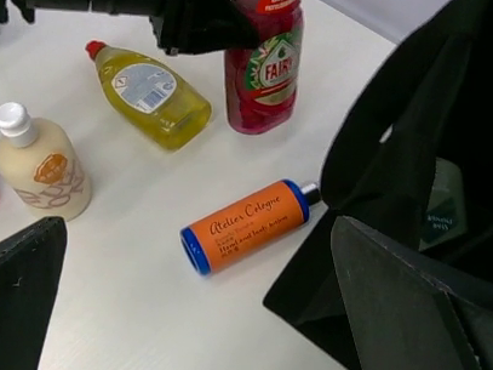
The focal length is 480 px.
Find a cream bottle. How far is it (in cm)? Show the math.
Pixel: (36, 160)
Edge pixels: (3, 178), (70, 145)
Span in pixels = sqrt((70 - 3)**2 + (178 - 145)**2) = 75 px
Physical span ~ 7.4 cm
Distance from the camera = focal length * physical span / span in pixels = 480 * 7.4 / 75 = 47.4 cm
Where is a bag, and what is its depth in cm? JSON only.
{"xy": [479, 91], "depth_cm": 41.3}
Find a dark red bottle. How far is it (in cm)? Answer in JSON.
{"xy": [261, 75], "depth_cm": 46.2}
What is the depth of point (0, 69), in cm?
69.0
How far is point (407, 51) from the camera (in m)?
0.36
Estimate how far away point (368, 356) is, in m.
0.12
